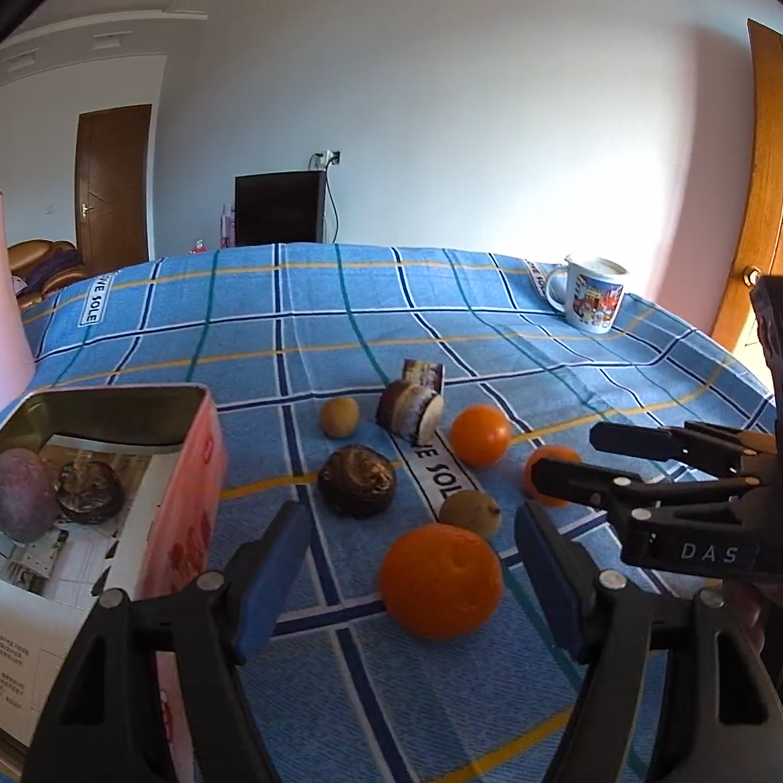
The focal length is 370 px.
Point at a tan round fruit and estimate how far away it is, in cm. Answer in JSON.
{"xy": [338, 417], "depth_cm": 21.3}
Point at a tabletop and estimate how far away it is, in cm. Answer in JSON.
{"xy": [541, 336], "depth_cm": 41.4}
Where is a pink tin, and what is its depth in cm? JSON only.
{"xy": [179, 482], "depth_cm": 12.1}
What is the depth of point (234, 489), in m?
0.175
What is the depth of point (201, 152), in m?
2.011
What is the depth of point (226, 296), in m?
0.355
